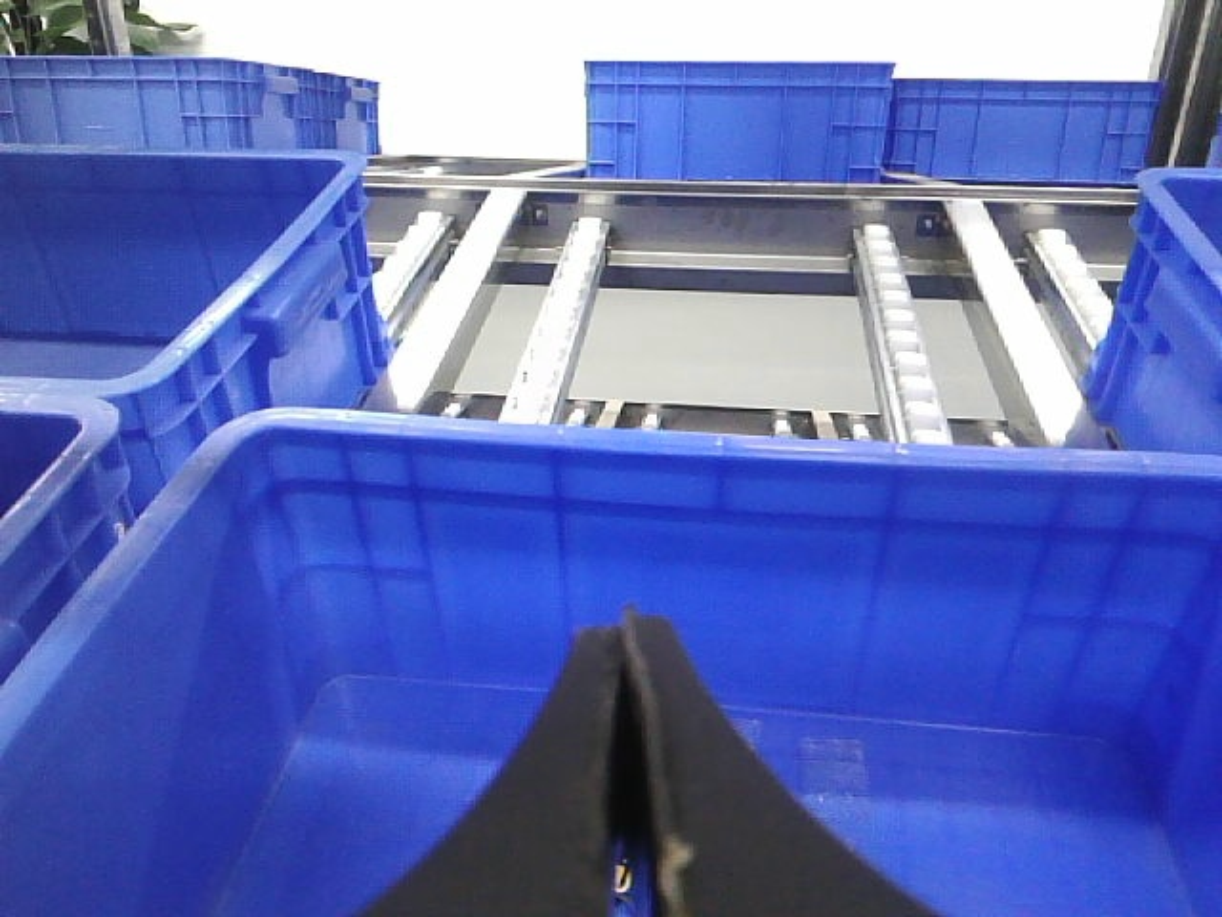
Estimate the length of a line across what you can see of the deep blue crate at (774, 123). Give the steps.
True size ≈ 42.5 cm
Edge pixels: (588, 120), (884, 122)
Size in the image = √((884 − 588)² + (122 − 120)²) = 296 px
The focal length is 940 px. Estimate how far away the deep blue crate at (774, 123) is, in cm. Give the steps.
Depth = focal length × true size / size in the image = 940 × 42.5 / 296 = 135.0 cm
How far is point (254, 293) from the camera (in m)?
0.519
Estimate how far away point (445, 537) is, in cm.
42.9
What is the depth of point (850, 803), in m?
0.432
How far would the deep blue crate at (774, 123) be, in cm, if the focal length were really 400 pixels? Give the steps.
Depth = focal length × true size / size in the image = 400 × 42.5 / 296 = 57.4 cm
